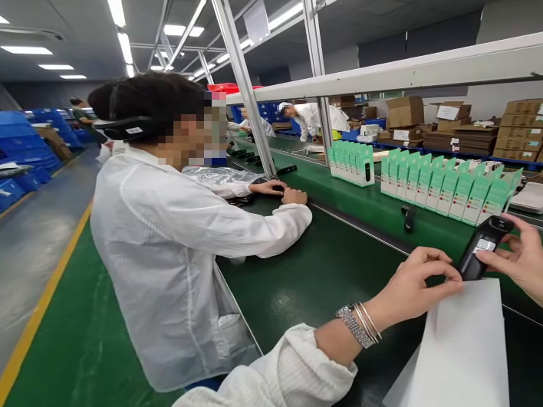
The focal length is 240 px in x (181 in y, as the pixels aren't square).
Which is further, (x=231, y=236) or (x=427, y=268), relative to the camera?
(x=231, y=236)

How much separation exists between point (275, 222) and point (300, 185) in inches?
25.41

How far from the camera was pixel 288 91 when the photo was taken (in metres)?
0.721

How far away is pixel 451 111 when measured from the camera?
2.863 m

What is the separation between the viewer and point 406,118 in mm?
3836

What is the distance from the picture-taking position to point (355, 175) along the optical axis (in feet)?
3.101

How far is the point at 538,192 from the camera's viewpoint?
0.577 m

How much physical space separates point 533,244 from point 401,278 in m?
0.188

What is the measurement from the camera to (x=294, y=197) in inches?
33.44

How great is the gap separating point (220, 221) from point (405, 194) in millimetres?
582

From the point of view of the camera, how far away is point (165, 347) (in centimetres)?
73.4

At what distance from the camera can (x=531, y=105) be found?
6.323ft

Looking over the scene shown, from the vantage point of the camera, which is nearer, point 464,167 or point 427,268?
point 427,268

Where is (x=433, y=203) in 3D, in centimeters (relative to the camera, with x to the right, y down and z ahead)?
(48.7, 0.2, 64.3)

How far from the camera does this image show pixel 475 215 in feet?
1.760

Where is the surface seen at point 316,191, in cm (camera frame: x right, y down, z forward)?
(21.0, -7.8, 115.1)

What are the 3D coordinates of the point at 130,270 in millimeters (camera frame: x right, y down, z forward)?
(-289, 189, 643)

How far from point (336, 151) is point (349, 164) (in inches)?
4.23

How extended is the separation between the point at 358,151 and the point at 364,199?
0.274 metres

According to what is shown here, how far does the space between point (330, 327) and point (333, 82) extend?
619 mm
